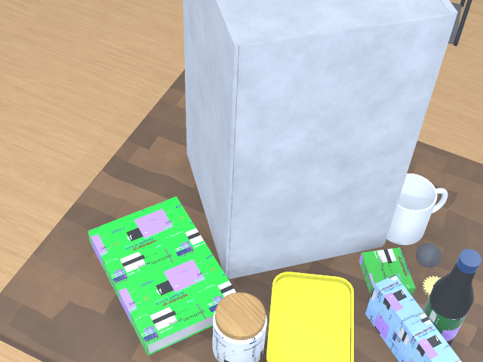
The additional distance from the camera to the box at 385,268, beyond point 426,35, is one foot.
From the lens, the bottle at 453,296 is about four feet away.
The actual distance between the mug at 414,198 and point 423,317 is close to one foot.
